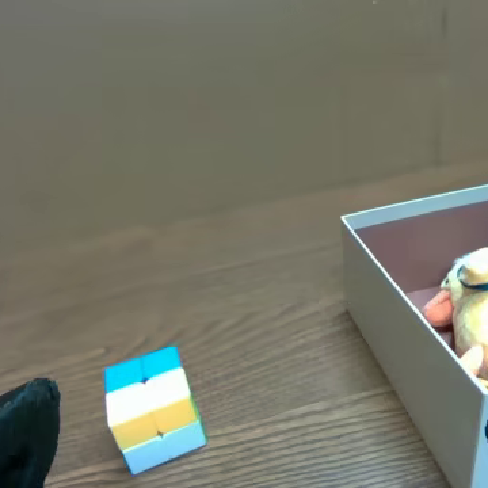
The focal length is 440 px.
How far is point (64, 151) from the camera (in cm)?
54.4
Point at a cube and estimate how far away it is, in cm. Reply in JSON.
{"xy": [153, 418], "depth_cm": 25.9}
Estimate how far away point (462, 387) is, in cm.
20.0
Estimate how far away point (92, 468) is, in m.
0.28
